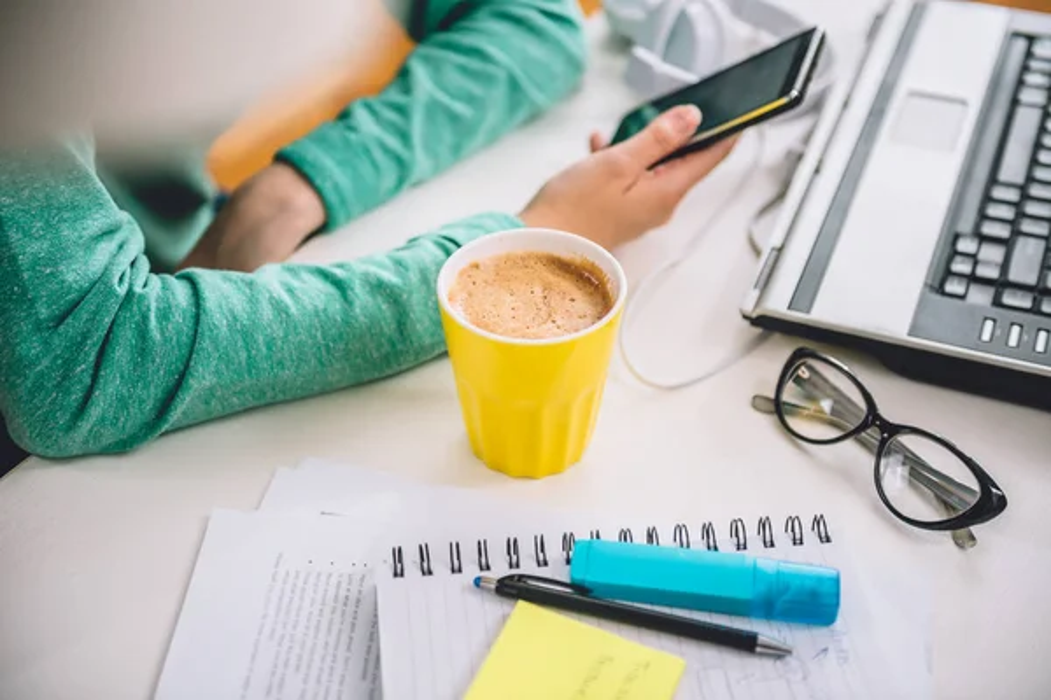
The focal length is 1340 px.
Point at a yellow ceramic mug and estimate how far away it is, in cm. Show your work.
Location: (529, 373)
Endpoints: (528, 476), (533, 230)
Size in pixels = sqrt((533 - 528)^2 + (476 - 230)^2) = 246 px
Real size ≈ 11.0 cm
Distance = focal length * real size / size in pixels = 1340 * 11.0 / 246 = 59.9 cm
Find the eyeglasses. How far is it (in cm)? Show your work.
Location: (895, 447)
Endpoints: (782, 373), (988, 520)
Size in pixels = sqrt((988 - 782)^2 + (520 - 373)^2) = 253 px
Real size ≈ 12.0 cm
Distance = focal length * real size / size in pixels = 1340 * 12.0 / 253 = 63.6 cm
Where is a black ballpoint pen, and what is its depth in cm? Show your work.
Location: (626, 613)
Endpoints: (475, 578), (790, 651)
Size in pixels = sqrt((790 - 475)^2 + (651 - 578)^2) = 323 px
Real size ≈ 13.6 cm
Distance = focal length * real size / size in pixels = 1340 * 13.6 / 323 = 56.4 cm
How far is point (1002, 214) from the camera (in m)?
0.702
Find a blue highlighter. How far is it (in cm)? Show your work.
Location: (706, 581)
Endpoints: (573, 564), (836, 599)
Size in pixels = sqrt((836 - 573)^2 + (599 - 564)^2) = 265 px
Real size ≈ 11.1 cm
Distance = focal length * real size / size in pixels = 1340 * 11.1 / 265 = 56.1 cm
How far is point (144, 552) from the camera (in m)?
0.602
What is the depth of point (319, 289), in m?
0.662
